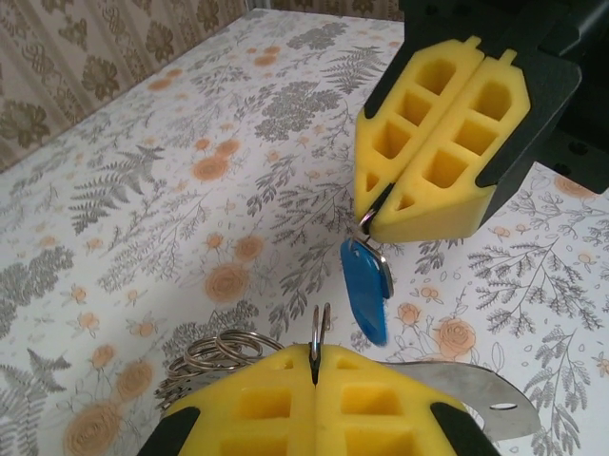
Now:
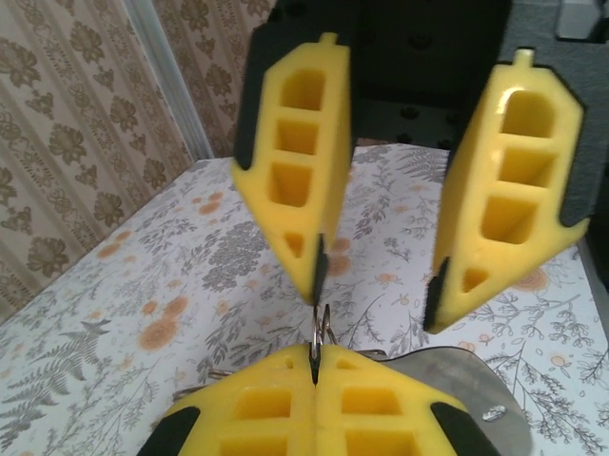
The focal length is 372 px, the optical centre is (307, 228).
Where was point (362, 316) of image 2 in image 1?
hidden
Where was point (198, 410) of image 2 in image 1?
on the gripper
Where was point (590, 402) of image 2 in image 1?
[600, 293]
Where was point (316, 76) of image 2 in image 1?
moved
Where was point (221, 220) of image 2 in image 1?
[276, 75]
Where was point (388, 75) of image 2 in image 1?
moved
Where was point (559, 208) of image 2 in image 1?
moved
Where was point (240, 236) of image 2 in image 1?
[295, 94]
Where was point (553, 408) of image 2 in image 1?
[565, 292]
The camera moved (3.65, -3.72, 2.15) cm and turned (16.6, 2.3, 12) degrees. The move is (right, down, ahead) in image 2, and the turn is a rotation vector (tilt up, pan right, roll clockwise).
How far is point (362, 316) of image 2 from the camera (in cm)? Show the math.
Same point in image 1: hidden, so can't triangulate
Depth by eye ≈ 37.6 cm
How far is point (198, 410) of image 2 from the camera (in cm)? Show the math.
Same point in image 1: it moves with the camera, so can't triangulate
Depth by eye ≈ 6.4 cm
